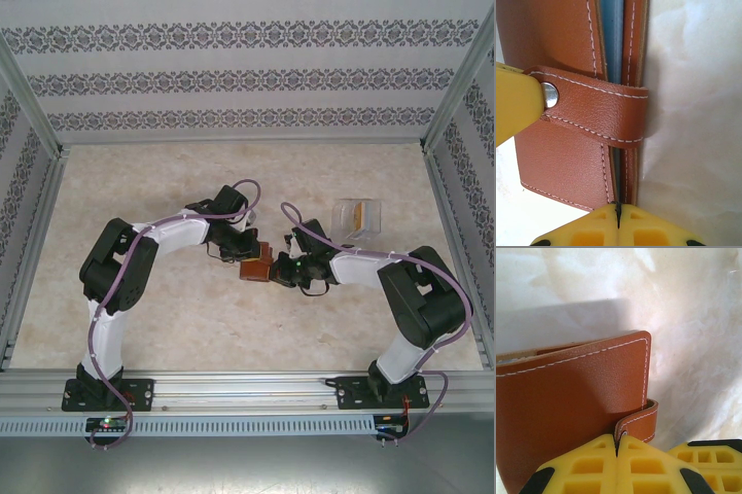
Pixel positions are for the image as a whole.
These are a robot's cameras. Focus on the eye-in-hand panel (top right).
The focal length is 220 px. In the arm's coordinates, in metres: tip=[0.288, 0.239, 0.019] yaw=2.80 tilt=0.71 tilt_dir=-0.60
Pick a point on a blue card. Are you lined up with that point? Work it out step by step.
Blue card: at (613, 49)
Spot straight below the gripper: (633, 205)
Offset right in the image ≈ -0.004 m
Offset up in the image ≈ 0.068 m
Image right, in the arm's axes = (cos(yaw), sin(yaw)) = (cos(2.80), sin(2.80)) = (-0.942, 0.335)
Image up, in the arm's axes = (-sin(yaw), cos(yaw)) = (-0.335, -0.942)
Move = offset right * image right + offset up * image up = -0.004 * (-0.942, 0.335) + 0.068 * (-0.335, -0.942) = (-0.019, -0.065) m
Goal = tip + move = (0.288, 0.239) + (-0.019, -0.065) = (0.269, 0.174) m
Distance to move = sqrt((-0.019)^2 + (-0.065)^2) = 0.068 m
Lined up (within 0.02 m)? 0.068 >= 0.02, so no
